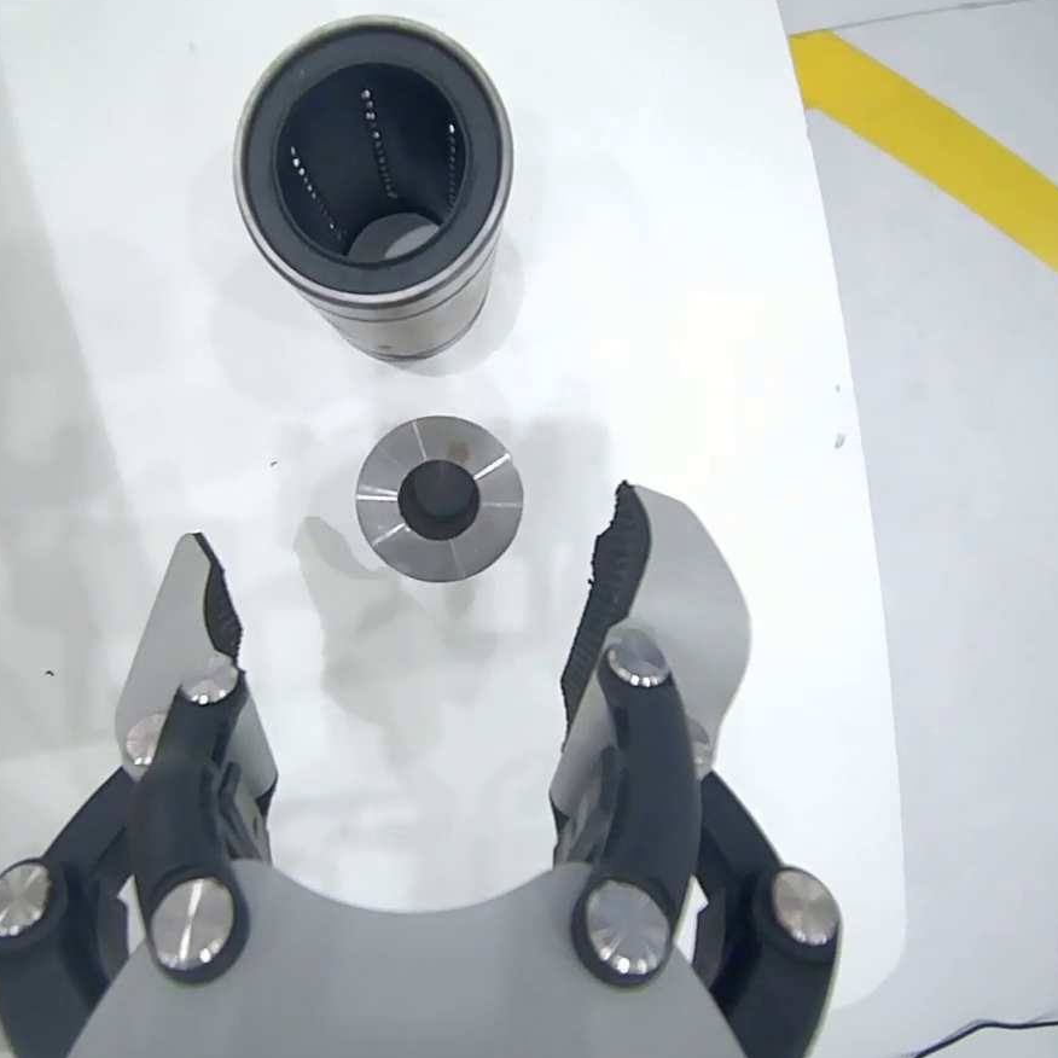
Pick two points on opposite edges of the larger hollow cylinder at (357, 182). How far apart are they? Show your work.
Actual size ≈ 5.1 cm
Edges: (233, 158), (503, 212)
Size in the image = √((503 - 233)² + (212 - 158)²) = 275 px
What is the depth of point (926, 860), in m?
0.792
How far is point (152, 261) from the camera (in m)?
0.172
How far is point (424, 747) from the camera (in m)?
0.192
